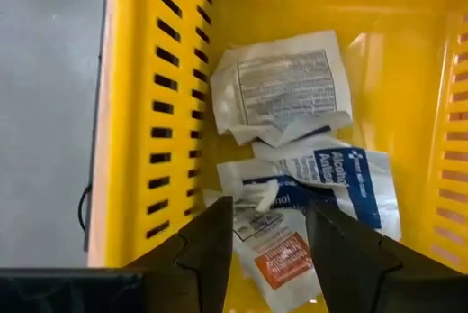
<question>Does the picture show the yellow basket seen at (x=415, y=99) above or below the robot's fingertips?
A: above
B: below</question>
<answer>A</answer>
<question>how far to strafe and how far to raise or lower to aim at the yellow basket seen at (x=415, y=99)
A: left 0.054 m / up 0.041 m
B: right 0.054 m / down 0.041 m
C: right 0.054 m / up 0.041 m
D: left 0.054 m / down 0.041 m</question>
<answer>C</answer>
